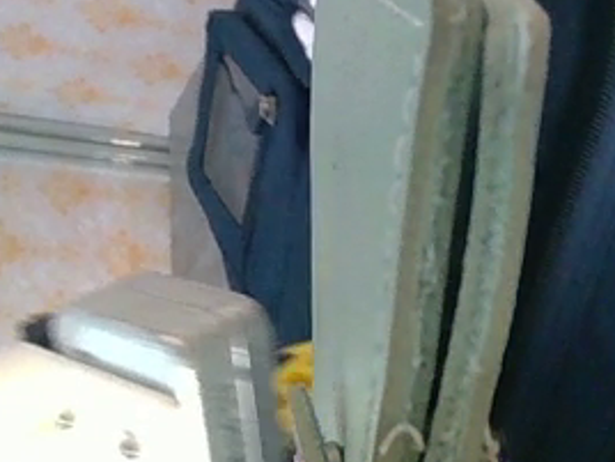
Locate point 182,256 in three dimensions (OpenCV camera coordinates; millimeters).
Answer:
(-119, 24, 894)

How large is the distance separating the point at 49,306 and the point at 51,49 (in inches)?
10.05

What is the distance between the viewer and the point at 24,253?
0.947 meters

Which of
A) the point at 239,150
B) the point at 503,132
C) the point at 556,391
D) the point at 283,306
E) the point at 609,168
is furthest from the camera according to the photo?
the point at 239,150

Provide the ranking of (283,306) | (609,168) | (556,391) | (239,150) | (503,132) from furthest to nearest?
(239,150) → (283,306) → (556,391) → (609,168) → (503,132)

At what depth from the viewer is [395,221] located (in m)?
0.069

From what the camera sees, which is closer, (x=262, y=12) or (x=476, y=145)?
(x=476, y=145)

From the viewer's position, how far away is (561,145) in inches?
9.08

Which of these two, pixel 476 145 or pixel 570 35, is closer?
pixel 476 145

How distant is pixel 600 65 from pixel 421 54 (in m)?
0.177

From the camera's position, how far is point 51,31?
0.840 m

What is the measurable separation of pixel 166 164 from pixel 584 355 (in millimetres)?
824

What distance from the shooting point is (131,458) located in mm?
180

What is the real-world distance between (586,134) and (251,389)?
10.7 centimetres

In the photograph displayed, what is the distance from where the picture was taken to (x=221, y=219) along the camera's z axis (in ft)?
1.691

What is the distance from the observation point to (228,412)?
185mm

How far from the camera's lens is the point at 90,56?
87.7 centimetres

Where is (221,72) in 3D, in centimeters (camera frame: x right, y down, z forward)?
(-4.8, -9.1, 52.1)

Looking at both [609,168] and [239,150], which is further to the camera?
[239,150]

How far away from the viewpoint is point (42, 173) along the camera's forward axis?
3.232 feet

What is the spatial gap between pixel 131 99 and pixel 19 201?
0.510 ft

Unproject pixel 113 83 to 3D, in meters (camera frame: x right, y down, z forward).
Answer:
(-0.192, -0.148, 0.926)
